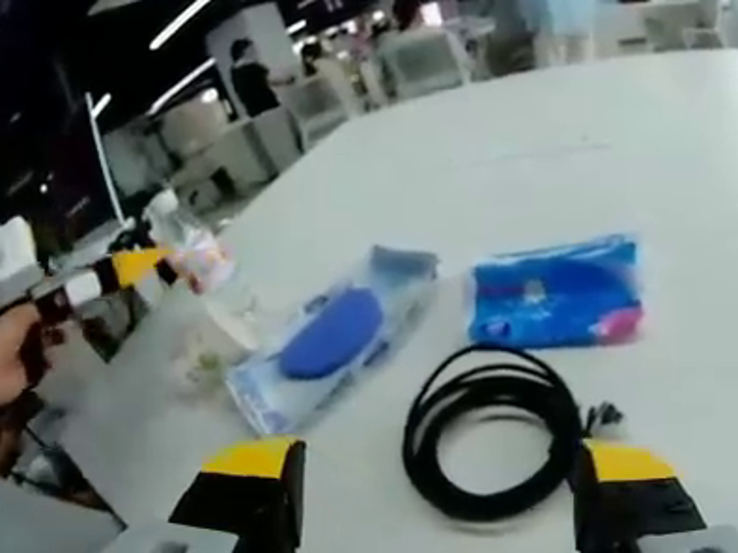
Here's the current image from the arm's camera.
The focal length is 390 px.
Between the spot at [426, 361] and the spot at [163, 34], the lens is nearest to the spot at [426, 361].
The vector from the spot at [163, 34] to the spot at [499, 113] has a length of 5134 mm.
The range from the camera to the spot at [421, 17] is 2522 mm.
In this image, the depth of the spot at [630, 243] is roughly 233 mm.
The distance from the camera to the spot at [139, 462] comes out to 333 mm.
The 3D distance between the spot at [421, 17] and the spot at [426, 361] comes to 3031 mm.
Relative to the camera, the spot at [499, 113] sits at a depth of 694 mm.
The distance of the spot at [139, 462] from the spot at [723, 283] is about 557 mm.
